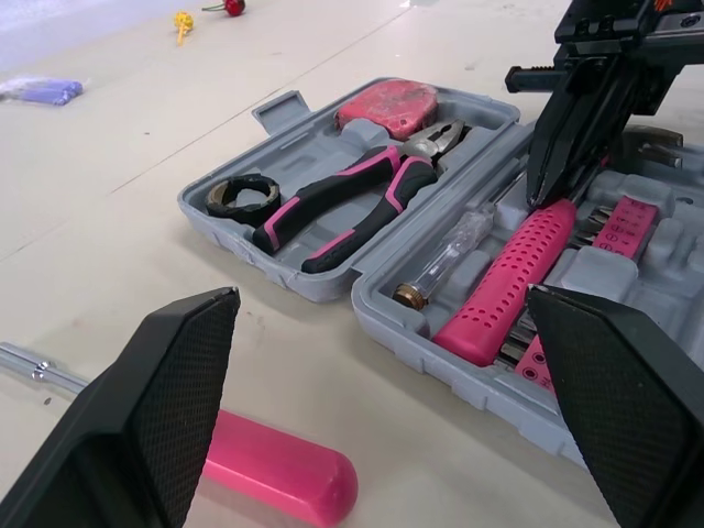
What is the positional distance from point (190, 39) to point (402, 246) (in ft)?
1.680

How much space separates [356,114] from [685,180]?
0.196 meters

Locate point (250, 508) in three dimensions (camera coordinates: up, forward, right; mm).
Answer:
(-80, 141, -34)

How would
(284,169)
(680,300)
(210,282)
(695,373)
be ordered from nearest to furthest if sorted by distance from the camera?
(695,373), (680,300), (210,282), (284,169)

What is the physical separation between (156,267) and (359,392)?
13.2 cm

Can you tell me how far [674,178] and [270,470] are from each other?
9.63 inches

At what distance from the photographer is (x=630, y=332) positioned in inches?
2.73

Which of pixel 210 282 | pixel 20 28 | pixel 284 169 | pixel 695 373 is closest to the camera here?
pixel 695 373

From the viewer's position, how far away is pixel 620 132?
0.731 feet

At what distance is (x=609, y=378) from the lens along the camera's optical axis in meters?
0.071

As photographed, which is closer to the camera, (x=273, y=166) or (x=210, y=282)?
(x=210, y=282)

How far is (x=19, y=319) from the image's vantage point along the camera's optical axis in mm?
208

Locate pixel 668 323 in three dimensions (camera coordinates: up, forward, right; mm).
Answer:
(-24, 172, 128)

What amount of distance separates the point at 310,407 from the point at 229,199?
0.448ft

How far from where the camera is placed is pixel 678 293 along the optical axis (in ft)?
0.587

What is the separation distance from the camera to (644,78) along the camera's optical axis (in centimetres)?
20.5

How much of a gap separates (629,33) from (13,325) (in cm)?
31.4

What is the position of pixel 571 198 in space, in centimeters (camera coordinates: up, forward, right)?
(3.2, 20.8, 10.6)

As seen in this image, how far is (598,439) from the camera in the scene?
0.074 metres

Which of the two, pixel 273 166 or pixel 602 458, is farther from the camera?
pixel 273 166

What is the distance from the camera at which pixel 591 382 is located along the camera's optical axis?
7.7cm

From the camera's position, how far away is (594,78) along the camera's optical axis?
201 millimetres
